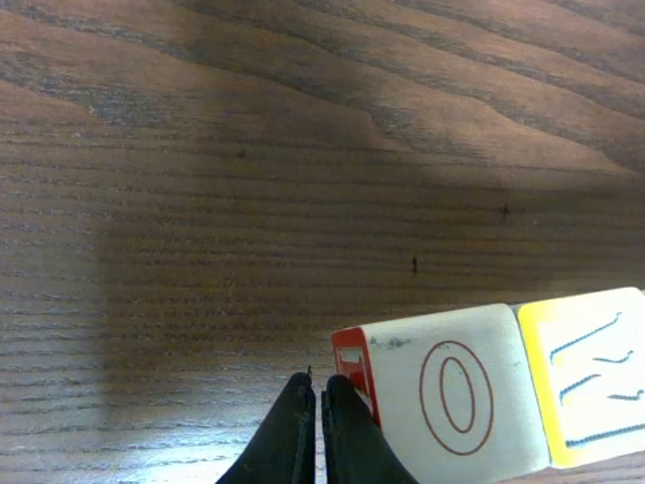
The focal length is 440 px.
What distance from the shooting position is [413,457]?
0.074 metres

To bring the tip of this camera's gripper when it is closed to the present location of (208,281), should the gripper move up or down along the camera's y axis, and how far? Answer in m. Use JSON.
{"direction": "up", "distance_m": 0.023}

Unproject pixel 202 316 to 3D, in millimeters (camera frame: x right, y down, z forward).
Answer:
(-33, 20, 120)

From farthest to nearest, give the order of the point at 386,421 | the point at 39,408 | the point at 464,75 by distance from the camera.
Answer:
1. the point at 464,75
2. the point at 39,408
3. the point at 386,421

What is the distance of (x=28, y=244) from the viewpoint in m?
0.109

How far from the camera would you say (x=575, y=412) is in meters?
0.080

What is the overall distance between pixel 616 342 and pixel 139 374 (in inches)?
4.38

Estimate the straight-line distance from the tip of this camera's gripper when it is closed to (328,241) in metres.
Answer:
0.049

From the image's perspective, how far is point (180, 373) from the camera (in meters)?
0.118

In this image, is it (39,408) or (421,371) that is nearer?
(421,371)

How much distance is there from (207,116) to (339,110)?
3.9cm

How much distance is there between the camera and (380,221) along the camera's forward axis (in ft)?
0.443

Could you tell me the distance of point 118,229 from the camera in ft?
0.376

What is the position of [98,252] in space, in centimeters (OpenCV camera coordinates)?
(-5.8, 0.3, 11.3)

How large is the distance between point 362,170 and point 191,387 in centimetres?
7.9

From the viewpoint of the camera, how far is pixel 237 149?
0.124 meters

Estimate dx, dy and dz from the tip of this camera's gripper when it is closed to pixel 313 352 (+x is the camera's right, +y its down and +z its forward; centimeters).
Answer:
(-0.2, -0.1, 3.3)

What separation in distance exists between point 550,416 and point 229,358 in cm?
8.0

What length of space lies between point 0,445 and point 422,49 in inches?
6.37

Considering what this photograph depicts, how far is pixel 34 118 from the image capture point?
0.359 ft

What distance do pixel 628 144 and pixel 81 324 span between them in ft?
0.636

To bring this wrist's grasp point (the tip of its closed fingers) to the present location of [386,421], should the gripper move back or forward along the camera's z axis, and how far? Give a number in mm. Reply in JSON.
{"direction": "back", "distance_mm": 21}

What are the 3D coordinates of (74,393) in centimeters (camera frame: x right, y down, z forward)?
(-6.3, 3.9, 11.1)

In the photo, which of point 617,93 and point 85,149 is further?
point 617,93

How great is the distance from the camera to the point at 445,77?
0.468ft

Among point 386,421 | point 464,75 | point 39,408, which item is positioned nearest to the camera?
point 386,421

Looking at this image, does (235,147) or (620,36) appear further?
(620,36)
